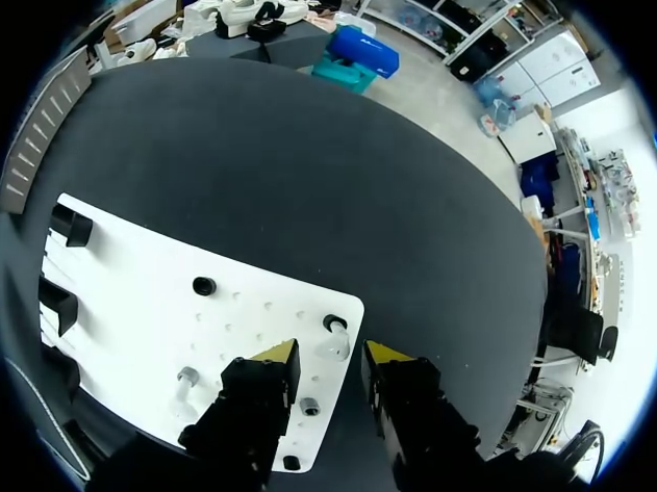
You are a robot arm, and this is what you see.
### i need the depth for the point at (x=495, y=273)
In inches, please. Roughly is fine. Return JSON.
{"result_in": 8}

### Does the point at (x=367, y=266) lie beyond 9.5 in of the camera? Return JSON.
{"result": false}

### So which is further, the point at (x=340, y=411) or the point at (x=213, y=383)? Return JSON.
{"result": "point at (x=340, y=411)"}

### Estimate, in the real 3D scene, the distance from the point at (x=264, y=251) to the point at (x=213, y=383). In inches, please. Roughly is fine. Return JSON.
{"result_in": 4}

